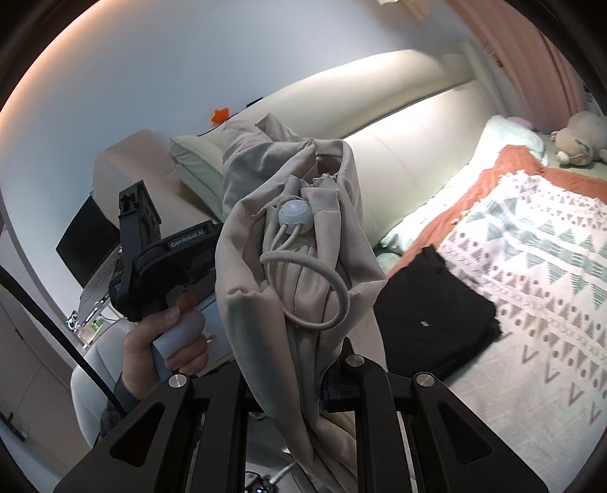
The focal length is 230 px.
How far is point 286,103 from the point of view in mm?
732

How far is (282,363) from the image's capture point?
69 mm

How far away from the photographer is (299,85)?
0.72 metres

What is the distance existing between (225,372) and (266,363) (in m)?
0.02

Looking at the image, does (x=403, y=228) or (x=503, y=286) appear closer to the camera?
(x=503, y=286)

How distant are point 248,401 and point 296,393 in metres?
0.02

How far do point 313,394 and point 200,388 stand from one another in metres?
0.04

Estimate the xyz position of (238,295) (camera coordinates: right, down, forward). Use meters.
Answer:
(-0.017, 0.010, 0.064)

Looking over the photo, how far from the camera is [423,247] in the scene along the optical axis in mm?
537

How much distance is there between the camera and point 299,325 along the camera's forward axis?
0.08m

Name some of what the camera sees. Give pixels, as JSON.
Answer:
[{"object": "plush toy", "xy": [581, 140]}, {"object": "folded black garment", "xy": [429, 315]}]

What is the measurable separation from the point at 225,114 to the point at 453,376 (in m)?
1.05

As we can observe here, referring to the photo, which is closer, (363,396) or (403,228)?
(363,396)

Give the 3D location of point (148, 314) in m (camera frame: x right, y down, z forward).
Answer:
(-0.137, 0.050, 0.181)

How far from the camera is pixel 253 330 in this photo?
2.58 inches

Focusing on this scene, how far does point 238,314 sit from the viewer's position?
0.211ft

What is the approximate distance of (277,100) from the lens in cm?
72.7

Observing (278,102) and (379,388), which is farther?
(278,102)
